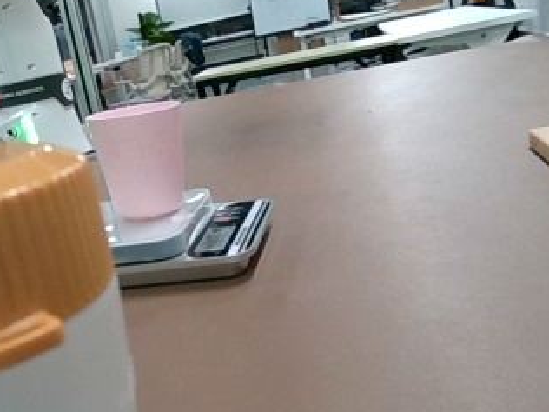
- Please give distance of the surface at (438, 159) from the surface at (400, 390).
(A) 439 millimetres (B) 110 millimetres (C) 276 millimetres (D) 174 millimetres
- A
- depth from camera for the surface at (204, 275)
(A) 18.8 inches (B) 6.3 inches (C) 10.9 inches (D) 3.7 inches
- A
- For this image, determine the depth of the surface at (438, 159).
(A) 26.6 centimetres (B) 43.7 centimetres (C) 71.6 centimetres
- C
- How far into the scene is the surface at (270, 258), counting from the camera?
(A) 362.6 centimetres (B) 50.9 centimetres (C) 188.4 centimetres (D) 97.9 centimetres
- B
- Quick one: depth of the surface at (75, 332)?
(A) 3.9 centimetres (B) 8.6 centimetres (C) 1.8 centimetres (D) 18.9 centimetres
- B
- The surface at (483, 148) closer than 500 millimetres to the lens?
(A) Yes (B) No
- B
